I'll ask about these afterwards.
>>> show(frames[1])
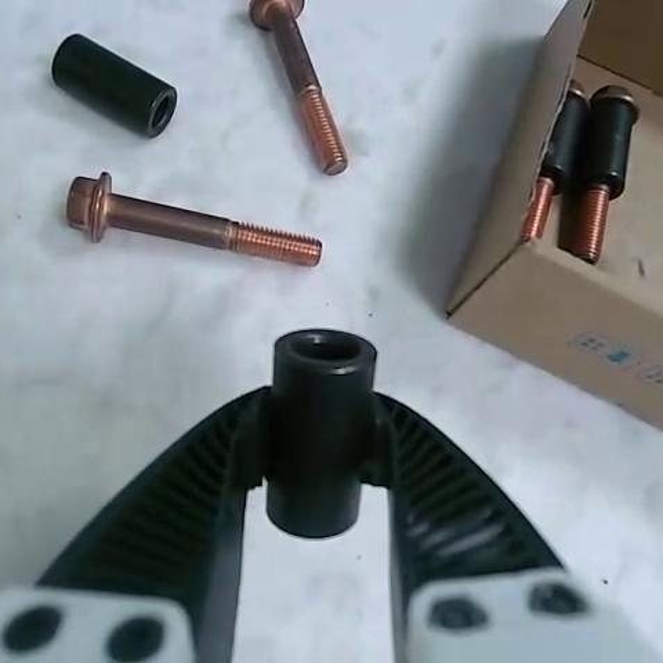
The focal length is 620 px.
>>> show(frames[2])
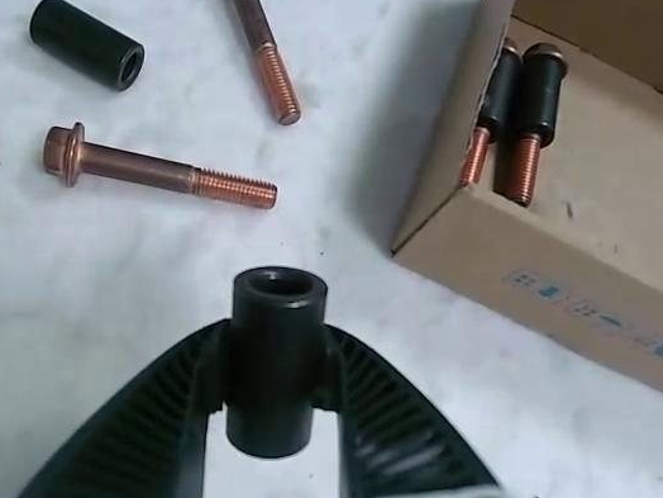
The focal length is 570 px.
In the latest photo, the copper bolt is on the left.
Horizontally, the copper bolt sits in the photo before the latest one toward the left.
